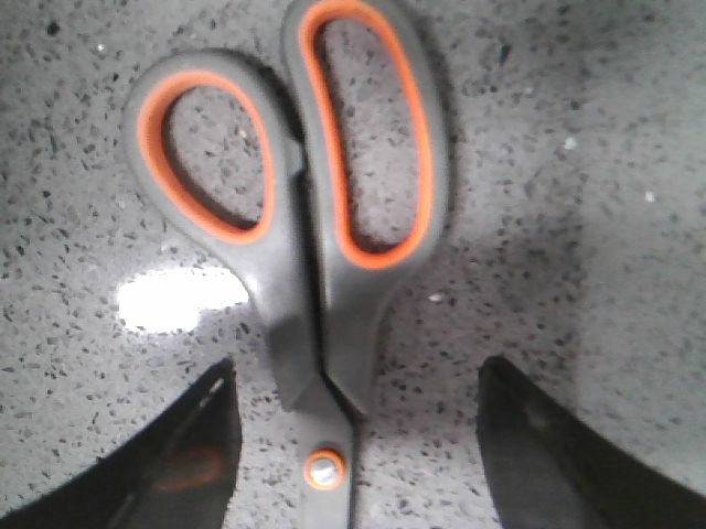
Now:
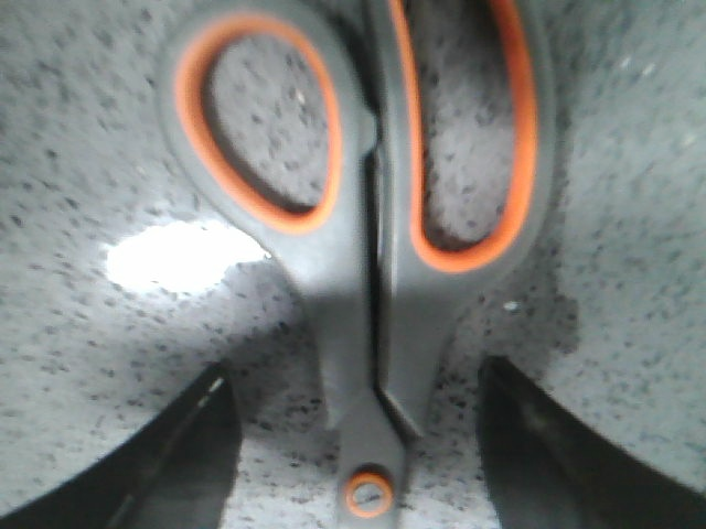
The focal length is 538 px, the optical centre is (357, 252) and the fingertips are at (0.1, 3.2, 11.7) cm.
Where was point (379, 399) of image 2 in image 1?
[326, 384]
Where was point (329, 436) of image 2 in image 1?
[290, 422]
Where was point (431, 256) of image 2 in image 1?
[356, 255]
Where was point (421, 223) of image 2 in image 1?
[346, 228]
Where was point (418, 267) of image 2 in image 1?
[345, 265]
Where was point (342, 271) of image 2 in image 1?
[283, 273]
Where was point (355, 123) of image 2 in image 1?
[284, 150]
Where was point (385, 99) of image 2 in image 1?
[308, 130]
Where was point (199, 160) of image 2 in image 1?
[160, 189]
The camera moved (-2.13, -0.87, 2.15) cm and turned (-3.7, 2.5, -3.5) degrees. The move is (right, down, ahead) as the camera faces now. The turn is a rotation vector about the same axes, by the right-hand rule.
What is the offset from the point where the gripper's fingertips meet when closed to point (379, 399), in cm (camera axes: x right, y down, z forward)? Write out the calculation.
Same point in image 1: (326, 384)
Lens distortion: small
Without the rotation = (326, 384) rotated by (3.7, -2.5, 3.5) degrees = (296, 345)
Shift in x = 296 - 379 = -83 px
Pixels from centre = 296 - 357 = -61 px
Depth = (focal length * move right - pixels from centre * move ahead) / shift = (538 * (-2.13) - (-61) * 2.15) / (-83) = (-1145.94 - (-131.15)) / (-83) = -1014.79 / (-83) = 12.2 cm
Right of the camera = (x - centre x) * depth / focal length = (379 - 357) * 12.2 / 538 = 0.5 cm
Down from the camera = (y - centre y) * depth / focal length = (399 - 252) * 12.2 / 538 = 3.3 cm
Offset = (right, down, depth) - fingertips = (0.5, 3.3, 12.2) - (0.1, 3.2, 11.7) = (0.4, 0.1, 0.5) cm
Between the fingers? yes
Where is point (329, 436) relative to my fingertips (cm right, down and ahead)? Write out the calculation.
Same point in image 1: (290, 422)
Lens distortion: small
Without the rotation = (290, 422) rotated by (3.7, -2.5, 3.5) degrees = (258, 380)
Shift in x = 258 - 329 = -71 px
Pixels from centre = 258 - 357 = -99 px
Depth = (focal length * move right - pixels from centre * move ahead) / shift = (538 * (-2.13) - (-99) * 2.15) / (-71) = (-1145.94 - (-212.85)) / (-71) = -933.09 / (-71) = 13.1 cm
Right of the camera = (x - centre x) * depth / focal length = (329 - 357) * 13.1 / 538 = -0.7 cm
Down from the camera = (y - centre y) * depth / focal length = (436 - 252) * 13.1 / 538 = 4.5 cm
Offset = (right, down, depth) - fingertips = (-0.7, 4.5, 13.1) - (0.1, 3.2, 11.7) = (-0.8, 1.3, 1.4) cm
Between the fingers? maybe
